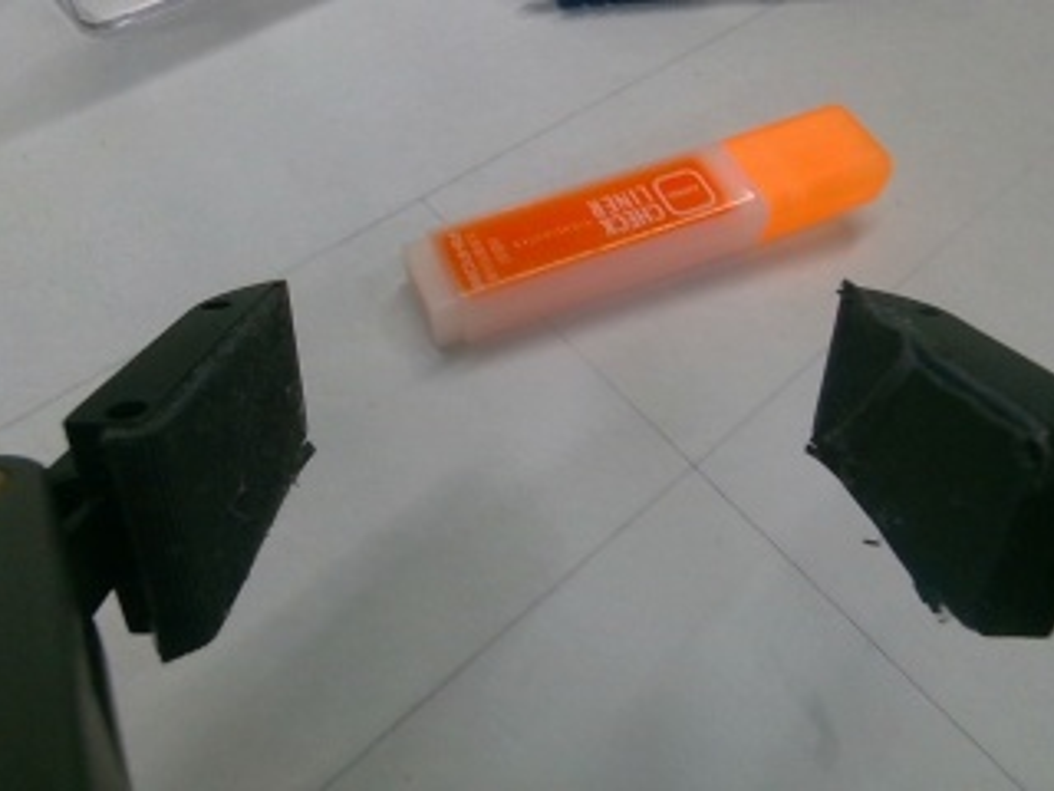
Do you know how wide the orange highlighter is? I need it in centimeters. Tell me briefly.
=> The orange highlighter is roughly 2.4 cm across.
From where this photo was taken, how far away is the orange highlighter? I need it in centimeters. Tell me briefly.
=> The distance from the camera to the orange highlighter is 14.9 cm.
